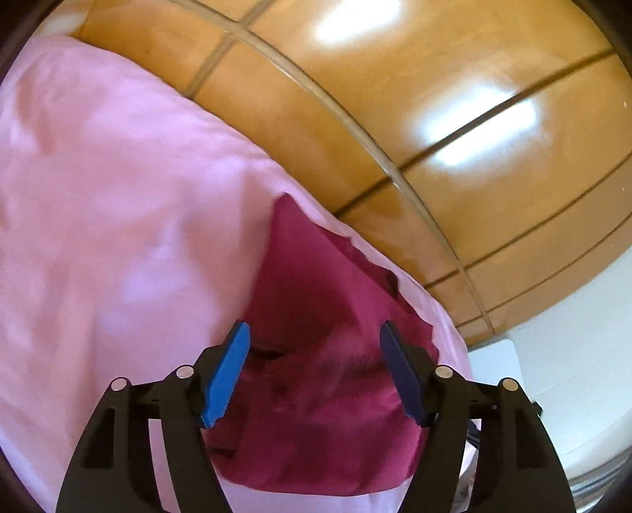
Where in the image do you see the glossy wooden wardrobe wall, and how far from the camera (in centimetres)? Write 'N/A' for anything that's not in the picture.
[395, 99], 30.9 cm
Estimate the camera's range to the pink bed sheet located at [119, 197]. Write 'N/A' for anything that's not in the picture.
14.8 cm.
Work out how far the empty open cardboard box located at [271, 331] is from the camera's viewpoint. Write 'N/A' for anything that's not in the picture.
N/A
